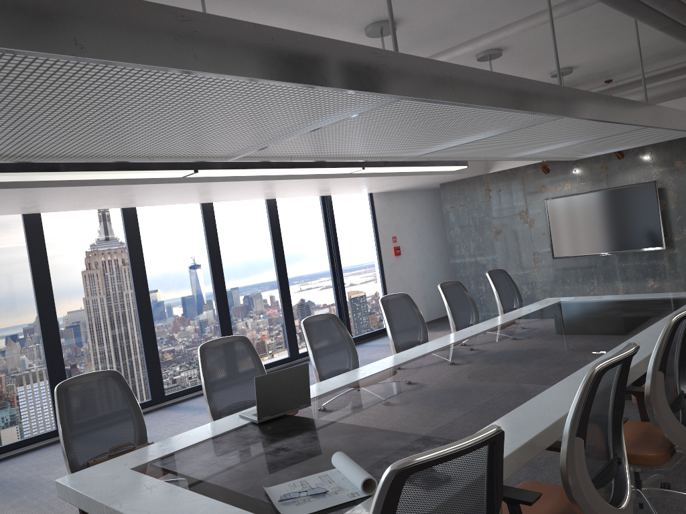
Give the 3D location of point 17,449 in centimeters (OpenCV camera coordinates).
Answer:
(-348, 206, 635)

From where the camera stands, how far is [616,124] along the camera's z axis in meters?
4.54

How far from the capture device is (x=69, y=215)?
6975mm

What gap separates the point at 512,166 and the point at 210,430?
24.8ft

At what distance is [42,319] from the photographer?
6.65m

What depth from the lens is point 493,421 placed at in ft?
9.46

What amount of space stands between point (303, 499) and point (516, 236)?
8.13m

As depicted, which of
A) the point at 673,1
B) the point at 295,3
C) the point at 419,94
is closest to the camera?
the point at 419,94

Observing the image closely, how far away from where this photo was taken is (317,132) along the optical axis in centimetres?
313

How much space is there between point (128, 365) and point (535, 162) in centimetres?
666

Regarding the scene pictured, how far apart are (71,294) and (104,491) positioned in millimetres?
4727

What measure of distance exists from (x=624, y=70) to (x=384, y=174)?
3258 millimetres

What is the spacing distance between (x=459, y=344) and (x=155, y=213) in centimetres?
461

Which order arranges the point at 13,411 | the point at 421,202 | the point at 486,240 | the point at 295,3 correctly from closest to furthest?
the point at 295,3 → the point at 13,411 → the point at 486,240 → the point at 421,202

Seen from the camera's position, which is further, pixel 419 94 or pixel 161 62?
pixel 419 94

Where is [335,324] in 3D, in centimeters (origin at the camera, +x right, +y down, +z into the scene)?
(-6, 56, 493)

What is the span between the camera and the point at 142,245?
298 inches

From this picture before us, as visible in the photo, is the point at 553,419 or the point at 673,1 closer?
the point at 553,419

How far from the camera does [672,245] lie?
8.15m

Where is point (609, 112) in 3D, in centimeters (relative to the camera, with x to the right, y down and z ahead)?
(190, -103, 422)

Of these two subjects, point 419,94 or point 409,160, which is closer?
point 419,94

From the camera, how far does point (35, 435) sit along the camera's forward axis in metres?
6.51

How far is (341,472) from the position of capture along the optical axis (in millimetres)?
2462
